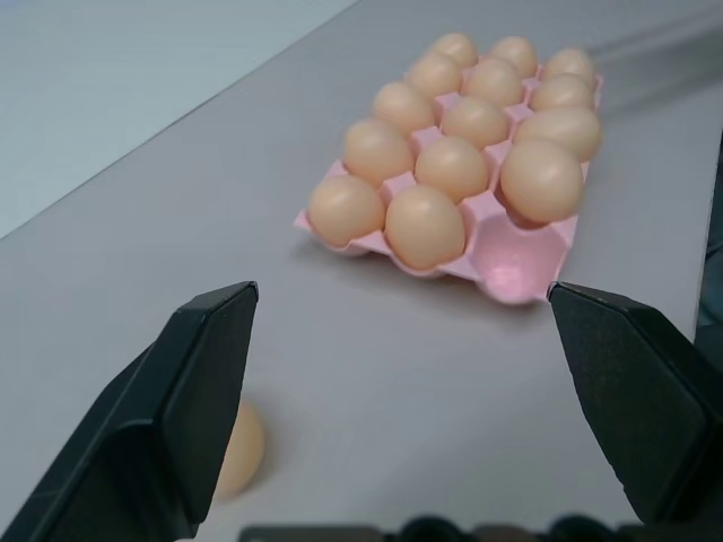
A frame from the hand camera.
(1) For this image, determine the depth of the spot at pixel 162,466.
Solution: approx. 6cm
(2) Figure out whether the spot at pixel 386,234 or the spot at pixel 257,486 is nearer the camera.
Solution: the spot at pixel 257,486
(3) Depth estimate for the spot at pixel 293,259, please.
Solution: approx. 25cm
